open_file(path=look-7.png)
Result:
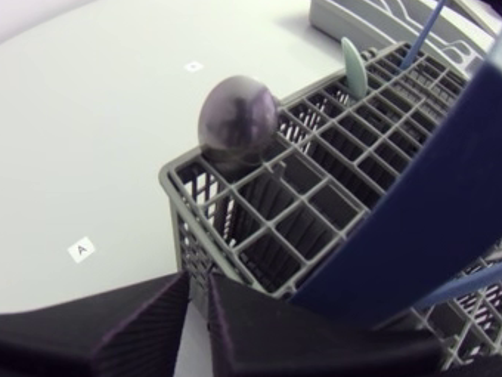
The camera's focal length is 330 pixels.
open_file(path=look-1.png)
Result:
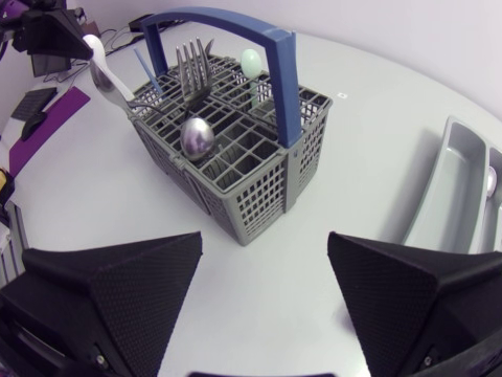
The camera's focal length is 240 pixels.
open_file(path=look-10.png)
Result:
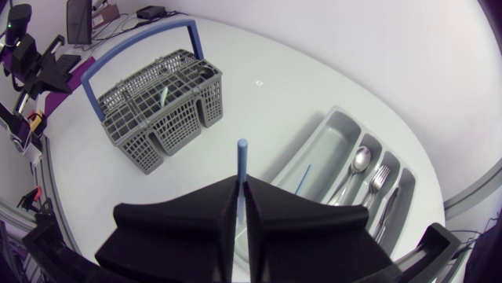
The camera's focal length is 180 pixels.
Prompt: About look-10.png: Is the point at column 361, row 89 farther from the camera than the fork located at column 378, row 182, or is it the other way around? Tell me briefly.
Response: The point at column 361, row 89.

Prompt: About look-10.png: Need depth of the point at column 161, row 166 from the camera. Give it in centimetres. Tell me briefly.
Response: Close to 32.2 centimeters.

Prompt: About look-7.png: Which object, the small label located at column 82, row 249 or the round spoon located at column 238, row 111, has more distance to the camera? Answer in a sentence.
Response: It's the small label.

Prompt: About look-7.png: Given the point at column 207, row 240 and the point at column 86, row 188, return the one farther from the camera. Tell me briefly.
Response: The point at column 86, row 188, I'd say.

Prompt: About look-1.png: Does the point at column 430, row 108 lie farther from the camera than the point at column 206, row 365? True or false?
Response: true

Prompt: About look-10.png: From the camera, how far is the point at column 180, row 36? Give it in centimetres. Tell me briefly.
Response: Roughly 64.5 centimeters.

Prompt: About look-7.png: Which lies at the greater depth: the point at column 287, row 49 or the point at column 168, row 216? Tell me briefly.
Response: The point at column 287, row 49, I'd say.

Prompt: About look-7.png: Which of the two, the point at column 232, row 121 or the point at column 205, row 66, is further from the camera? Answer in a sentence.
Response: The point at column 205, row 66 is deeper.

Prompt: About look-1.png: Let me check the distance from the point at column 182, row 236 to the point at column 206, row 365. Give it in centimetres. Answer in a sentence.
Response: It comes to 19.8 centimeters.

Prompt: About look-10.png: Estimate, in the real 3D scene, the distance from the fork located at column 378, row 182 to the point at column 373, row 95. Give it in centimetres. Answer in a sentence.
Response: It's about 33.4 centimeters.

